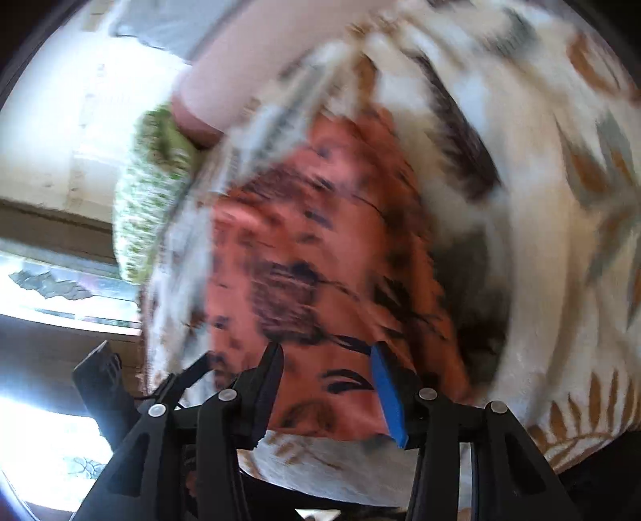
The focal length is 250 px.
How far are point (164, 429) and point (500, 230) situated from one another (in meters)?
0.20

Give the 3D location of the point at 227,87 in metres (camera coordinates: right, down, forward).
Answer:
(-0.233, -0.467, 0.418)

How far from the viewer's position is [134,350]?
91.2 cm

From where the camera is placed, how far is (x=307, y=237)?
0.553 feet

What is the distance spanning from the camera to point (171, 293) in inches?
20.15

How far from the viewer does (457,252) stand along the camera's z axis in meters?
0.15

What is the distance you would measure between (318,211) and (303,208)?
2.0cm

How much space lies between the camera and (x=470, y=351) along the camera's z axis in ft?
0.43

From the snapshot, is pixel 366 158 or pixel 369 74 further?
pixel 369 74

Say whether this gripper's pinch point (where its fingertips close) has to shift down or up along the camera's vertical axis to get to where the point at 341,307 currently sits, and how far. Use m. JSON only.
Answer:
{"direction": "up", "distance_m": 0.022}

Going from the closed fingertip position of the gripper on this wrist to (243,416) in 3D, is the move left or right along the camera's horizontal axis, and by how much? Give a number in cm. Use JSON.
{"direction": "left", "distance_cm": 2.8}

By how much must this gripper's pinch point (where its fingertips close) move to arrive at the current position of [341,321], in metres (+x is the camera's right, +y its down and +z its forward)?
(0.008, -0.014, 0.014)

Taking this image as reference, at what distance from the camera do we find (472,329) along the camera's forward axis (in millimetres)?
133

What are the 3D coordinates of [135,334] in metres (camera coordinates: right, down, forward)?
(-0.959, 0.265, 0.951)

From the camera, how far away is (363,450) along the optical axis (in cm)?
16.3

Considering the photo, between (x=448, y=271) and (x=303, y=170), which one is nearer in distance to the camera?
(x=448, y=271)

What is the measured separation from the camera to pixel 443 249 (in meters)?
0.16

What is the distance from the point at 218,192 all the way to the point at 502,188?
46.7 cm

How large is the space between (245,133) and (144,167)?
12.47 inches

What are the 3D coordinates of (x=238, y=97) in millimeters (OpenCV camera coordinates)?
(-209, -446, 446)

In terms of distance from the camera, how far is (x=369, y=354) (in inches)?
5.09

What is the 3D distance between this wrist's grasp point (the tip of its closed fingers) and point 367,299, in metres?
0.04

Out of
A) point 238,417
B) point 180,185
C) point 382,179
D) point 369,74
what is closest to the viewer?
point 238,417

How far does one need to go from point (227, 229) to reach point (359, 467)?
0.903 ft

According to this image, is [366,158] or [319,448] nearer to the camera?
[366,158]

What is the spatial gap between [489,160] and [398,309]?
0.13 m

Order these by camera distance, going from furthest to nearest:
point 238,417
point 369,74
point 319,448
point 369,74, point 319,448, point 238,417
